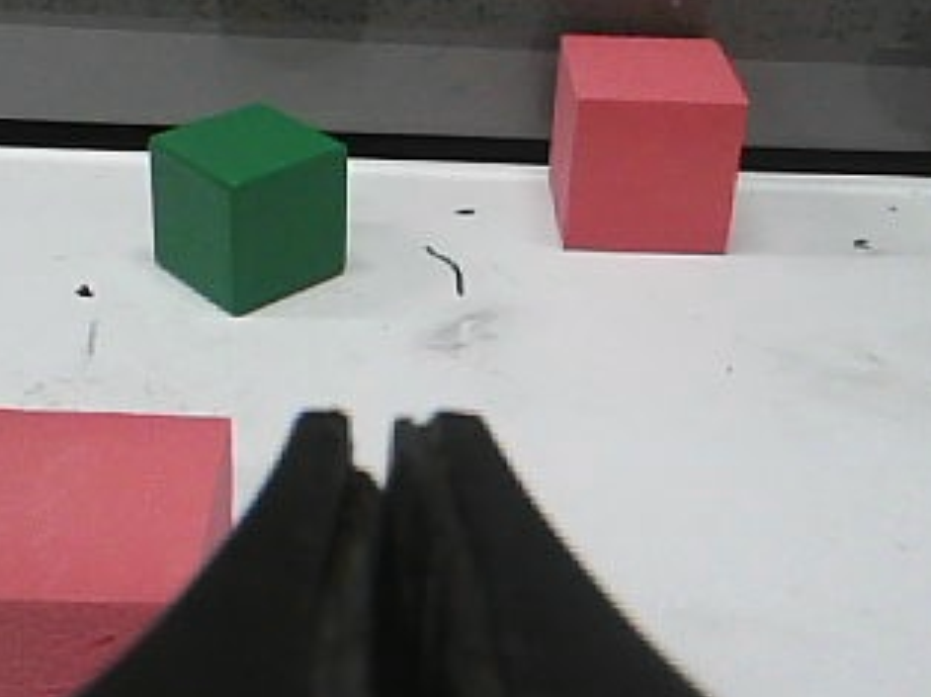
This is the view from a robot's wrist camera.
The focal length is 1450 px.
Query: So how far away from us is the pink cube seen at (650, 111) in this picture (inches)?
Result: 19.9 inches
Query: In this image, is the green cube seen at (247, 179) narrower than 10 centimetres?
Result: Yes
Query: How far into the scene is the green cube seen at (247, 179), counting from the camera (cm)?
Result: 46.5 centimetres
